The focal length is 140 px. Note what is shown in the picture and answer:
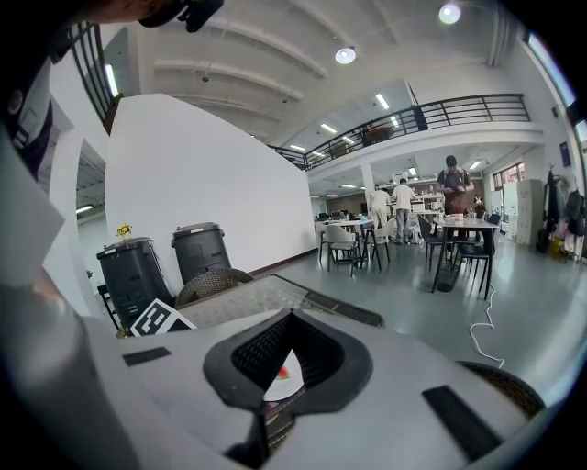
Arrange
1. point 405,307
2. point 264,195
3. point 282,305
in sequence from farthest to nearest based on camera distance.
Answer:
point 264,195 > point 405,307 > point 282,305

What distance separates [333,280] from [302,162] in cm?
515.5

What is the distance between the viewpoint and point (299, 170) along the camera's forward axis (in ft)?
9.960

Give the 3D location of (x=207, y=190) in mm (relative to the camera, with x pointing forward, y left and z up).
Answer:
(1806, 1282, 739)

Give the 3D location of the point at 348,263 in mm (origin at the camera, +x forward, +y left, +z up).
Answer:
(2332, -956, -421)

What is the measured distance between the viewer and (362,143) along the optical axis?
3.607 m

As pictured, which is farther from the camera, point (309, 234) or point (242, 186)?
point (309, 234)

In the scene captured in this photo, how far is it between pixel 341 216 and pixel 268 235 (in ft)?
17.408

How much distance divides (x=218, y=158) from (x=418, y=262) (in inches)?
143.03

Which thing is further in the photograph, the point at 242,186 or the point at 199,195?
the point at 242,186

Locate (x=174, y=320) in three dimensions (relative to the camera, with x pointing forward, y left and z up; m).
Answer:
(0.129, 0.153, -0.104)

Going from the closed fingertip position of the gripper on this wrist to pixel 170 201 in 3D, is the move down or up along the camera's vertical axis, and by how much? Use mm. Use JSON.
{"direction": "up", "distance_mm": 576}

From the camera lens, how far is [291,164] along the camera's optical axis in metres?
2.871

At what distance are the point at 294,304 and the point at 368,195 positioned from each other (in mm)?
4075

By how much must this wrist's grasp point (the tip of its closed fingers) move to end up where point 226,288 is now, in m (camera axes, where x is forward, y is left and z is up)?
(0.791, 0.474, -0.292)

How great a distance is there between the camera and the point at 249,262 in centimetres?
230.2

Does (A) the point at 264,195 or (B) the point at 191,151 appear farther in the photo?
(A) the point at 264,195

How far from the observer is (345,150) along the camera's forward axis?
4.019 metres

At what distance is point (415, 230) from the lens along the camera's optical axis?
2.560 metres

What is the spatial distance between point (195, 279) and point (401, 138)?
4.637m

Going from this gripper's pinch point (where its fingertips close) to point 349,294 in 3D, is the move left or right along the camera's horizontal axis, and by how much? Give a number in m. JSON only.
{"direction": "right", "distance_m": 0.648}

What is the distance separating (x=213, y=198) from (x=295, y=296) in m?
1.992

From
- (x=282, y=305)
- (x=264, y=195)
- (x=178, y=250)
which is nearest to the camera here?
(x=282, y=305)

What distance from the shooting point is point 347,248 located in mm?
1911

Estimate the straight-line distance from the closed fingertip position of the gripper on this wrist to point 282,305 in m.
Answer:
0.433

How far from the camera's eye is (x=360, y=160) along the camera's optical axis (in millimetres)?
3505

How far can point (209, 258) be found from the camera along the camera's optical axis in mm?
1322
